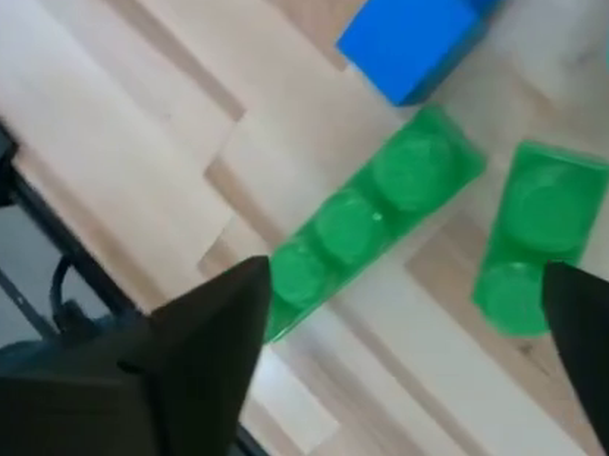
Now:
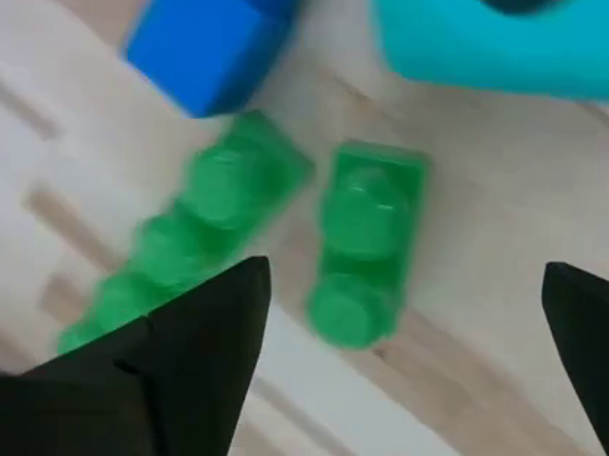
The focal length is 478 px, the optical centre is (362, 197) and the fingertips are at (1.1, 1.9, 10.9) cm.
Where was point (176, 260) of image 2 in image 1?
[356, 235]
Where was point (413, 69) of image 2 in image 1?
out of view
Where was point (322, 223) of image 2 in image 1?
[497, 214]
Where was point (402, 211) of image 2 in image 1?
[584, 209]
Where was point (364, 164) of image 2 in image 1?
[548, 163]
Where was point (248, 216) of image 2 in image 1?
[431, 200]
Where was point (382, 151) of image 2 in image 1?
[563, 151]
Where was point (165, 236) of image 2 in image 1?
[351, 212]
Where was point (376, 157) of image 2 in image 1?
[560, 157]
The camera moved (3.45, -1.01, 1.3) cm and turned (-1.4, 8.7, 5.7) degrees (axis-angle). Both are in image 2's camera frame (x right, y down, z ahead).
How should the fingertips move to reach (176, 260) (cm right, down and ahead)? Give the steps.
Same point in image 1: (356, 235)
Lens distortion: small
Without the rotation = (356, 235) rotated by (1.4, -8.7, -5.7) degrees = (286, 228)
Parallax in x = 286 - 176 = 110 px
Pixels from centre = 286 - 362 = -76 px
Depth = (focal length * move right - pixels from centre * move ahead) / parallax = (478 * 3.45 - (-76) * 1.3) / 110 = (1649.1 - (-98.8)) / 110 = 1747.9 / 110 = 15.9 cm
Right of the camera = (x - centre x) * depth / focal length = (176 - 362) * 15.9 / 478 = -6.2 cm
Down from the camera = (y - centre y) * depth / focal length = (260 - 197) * 15.9 / 478 = 2.1 cm
From the fingertips = (right, down, depth) - fingertips = (-6.2, 2.1, 15.9) - (1.1, 1.9, 10.9) = (-7.3, 0.2, 5.0) cm
Between the fingers? no
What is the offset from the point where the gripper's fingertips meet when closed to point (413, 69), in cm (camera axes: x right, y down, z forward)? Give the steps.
Same point in image 1: out of view, so can't triangulate
Depth by eye: about 8.9 cm
Right of the camera = (x - centre x) * depth / focal length = (413 - 362) * 8.9 / 478 = 0.9 cm
Down from the camera = (y - centre y) * depth / focal length = (69 - 197) * 8.9 / 478 = -2.4 cm
From the fingertips = (right, down, depth) - fingertips = (0.9, -2.4, 8.9) - (1.1, 1.9, 10.9) = (-0.2, -4.3, -2.0) cm
Between the fingers? no
